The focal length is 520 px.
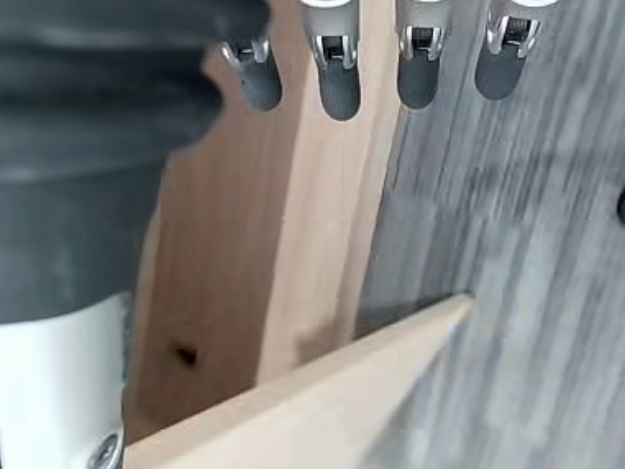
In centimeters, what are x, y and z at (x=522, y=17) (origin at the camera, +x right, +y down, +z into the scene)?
(5.5, -5.7, 13.3)

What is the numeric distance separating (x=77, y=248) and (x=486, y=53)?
0.449ft

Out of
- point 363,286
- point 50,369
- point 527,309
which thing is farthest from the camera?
point 363,286

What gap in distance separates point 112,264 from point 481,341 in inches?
25.15

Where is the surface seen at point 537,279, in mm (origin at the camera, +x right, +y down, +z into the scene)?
(263, 53, 606)

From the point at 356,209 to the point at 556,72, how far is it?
275 mm

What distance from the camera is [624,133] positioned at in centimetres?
54.6

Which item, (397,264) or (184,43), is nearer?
(184,43)

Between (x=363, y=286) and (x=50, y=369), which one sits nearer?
(x=50, y=369)

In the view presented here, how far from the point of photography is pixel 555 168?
585 mm

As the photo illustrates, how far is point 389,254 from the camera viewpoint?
69.7cm

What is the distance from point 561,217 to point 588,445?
26.0 cm

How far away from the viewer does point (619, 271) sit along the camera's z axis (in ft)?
1.844

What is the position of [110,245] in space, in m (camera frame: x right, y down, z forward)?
(-0.024, 0.001, 0.063)

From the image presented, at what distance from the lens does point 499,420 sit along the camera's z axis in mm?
642

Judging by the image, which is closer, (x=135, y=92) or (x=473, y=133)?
(x=135, y=92)

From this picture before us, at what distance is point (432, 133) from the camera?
0.652 metres

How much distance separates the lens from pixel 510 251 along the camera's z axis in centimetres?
61.8

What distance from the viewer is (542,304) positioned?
60.5 centimetres

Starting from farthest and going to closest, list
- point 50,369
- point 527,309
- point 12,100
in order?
1. point 527,309
2. point 50,369
3. point 12,100

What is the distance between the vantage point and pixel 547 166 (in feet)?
1.932

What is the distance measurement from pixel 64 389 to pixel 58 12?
1.95 inches

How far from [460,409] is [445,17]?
611 mm
